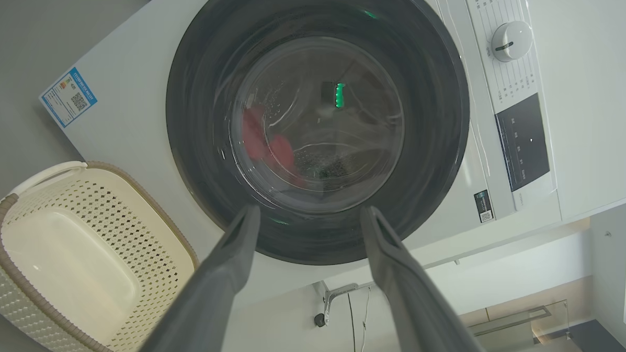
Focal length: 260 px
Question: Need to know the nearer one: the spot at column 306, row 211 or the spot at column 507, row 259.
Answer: The spot at column 306, row 211.

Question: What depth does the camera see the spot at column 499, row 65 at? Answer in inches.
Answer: About 14.4 inches.

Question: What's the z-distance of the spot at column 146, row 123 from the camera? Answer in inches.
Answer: About 17.6 inches.

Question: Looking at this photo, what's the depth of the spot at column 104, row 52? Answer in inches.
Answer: About 16.3 inches.

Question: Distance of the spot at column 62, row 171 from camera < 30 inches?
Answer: Yes.

